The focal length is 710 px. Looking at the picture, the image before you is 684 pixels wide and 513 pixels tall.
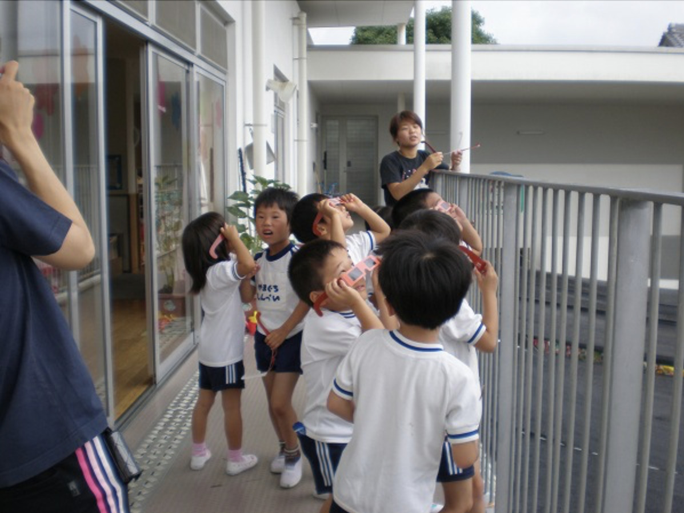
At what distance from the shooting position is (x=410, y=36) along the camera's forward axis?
1711 inches

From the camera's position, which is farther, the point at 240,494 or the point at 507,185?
the point at 240,494

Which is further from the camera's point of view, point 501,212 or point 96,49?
point 96,49

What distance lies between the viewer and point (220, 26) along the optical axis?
585cm

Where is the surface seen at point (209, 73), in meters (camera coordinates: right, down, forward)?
(-1.02, -1.41, 5.48)

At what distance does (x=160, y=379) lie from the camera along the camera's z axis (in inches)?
172

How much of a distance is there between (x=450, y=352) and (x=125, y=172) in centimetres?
697

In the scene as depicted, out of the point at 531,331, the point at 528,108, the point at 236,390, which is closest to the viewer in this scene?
the point at 531,331

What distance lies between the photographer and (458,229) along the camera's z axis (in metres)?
2.50

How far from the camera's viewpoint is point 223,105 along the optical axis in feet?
19.6

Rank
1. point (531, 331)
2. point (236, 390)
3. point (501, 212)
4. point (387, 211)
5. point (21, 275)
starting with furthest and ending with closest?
point (387, 211) > point (236, 390) > point (501, 212) > point (531, 331) > point (21, 275)

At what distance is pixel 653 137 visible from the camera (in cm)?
1704

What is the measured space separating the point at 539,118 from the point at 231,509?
1550cm

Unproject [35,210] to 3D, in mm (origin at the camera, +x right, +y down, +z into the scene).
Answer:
(-580, -87, 1344)

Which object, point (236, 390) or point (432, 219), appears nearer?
point (432, 219)

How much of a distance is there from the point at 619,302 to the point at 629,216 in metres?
0.18

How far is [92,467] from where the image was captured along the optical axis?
151 cm

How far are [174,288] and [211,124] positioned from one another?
1.48 metres

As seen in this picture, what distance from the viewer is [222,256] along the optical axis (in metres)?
3.16

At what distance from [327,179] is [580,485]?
15.8m

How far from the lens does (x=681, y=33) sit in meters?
27.7

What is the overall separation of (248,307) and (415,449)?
4.55 metres

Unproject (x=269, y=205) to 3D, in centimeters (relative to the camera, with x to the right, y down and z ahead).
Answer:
(-31, -21, 300)
